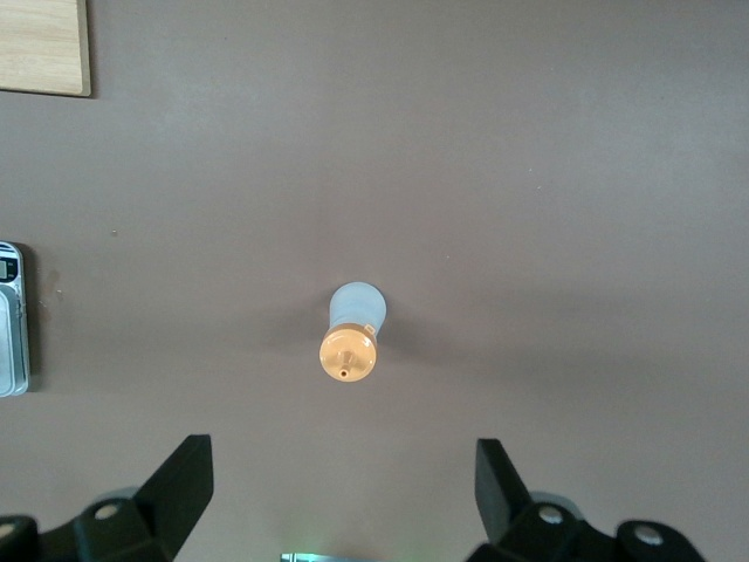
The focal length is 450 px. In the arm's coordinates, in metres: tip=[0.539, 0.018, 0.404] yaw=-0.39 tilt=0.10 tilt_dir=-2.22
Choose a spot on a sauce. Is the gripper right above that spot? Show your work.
Sauce: at (352, 333)
Going straight down, the gripper lands at: (373, 263)
Error right in the picture ≈ -0.016 m
Error up in the picture ≈ -0.039 m
Picture right, in the arm's axes = (cos(yaw), sin(yaw)) = (cos(-0.39), sin(-0.39)) = (0.925, -0.380)
Picture up, in the arm's axes = (-sin(yaw), cos(yaw)) = (0.380, 0.925)
Move = error right × picture right + error up × picture up = -0.016 × (0.925, -0.380) + (-0.039) × (0.380, 0.925) = (-0.030, -0.030) m
Target = tip + move = (0.539, 0.018) + (-0.030, -0.030) = (0.509, -0.012) m
Length of the move = √((-0.030)² + (-0.030)²) = 0.042 m
Lined up (within 0.02 m)? 0.042 ≥ 0.02, so no
